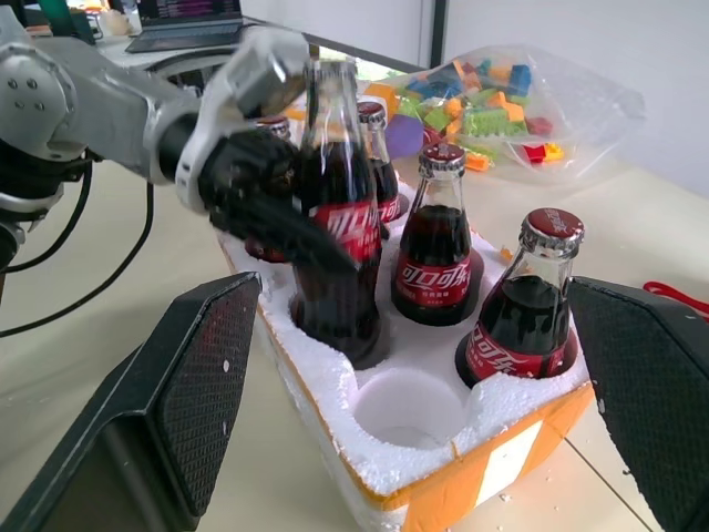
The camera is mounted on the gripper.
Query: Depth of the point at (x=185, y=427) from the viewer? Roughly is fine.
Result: 6 cm.
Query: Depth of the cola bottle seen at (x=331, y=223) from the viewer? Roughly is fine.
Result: 23 cm.
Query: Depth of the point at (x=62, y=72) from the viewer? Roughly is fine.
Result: 23 cm.
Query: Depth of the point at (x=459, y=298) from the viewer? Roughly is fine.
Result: 30 cm.
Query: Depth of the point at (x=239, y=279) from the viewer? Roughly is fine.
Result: 9 cm.
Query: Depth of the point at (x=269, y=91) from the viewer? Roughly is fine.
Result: 23 cm.
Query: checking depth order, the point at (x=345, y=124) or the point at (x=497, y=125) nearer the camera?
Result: The point at (x=345, y=124).
